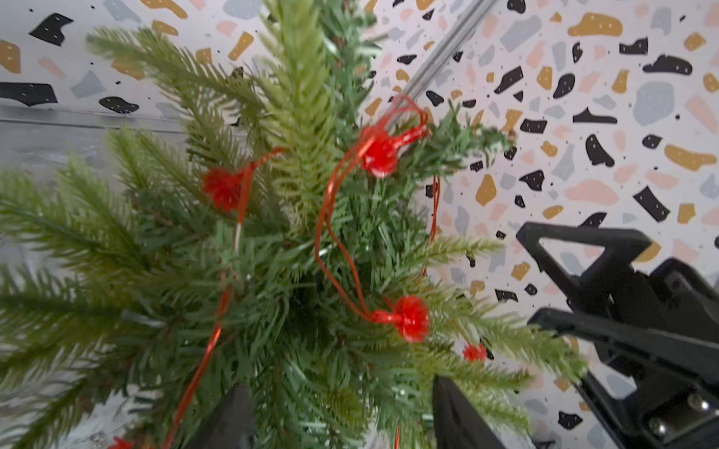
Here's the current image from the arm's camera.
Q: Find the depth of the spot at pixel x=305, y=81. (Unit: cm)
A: Looks like 8.4 cm.
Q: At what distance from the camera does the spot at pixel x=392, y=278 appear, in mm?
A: It's about 154 mm away.
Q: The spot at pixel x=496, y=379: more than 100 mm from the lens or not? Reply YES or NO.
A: YES
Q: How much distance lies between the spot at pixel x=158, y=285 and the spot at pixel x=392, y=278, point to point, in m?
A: 0.100 m
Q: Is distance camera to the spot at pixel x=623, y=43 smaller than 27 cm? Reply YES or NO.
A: NO
